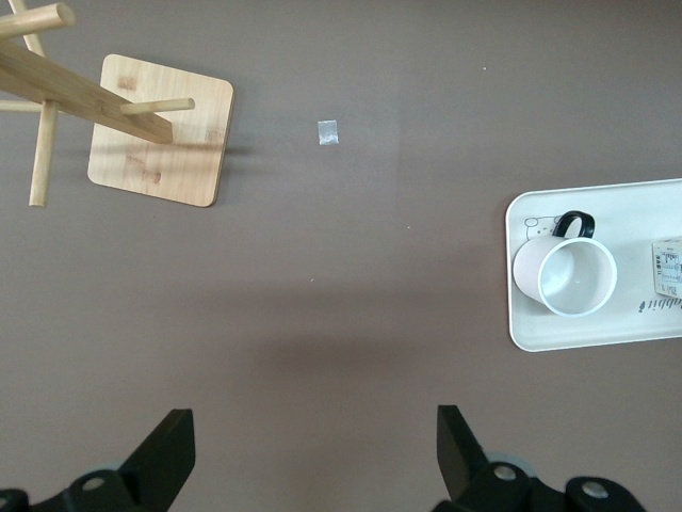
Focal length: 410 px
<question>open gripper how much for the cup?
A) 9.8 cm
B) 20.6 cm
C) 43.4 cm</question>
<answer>A</answer>
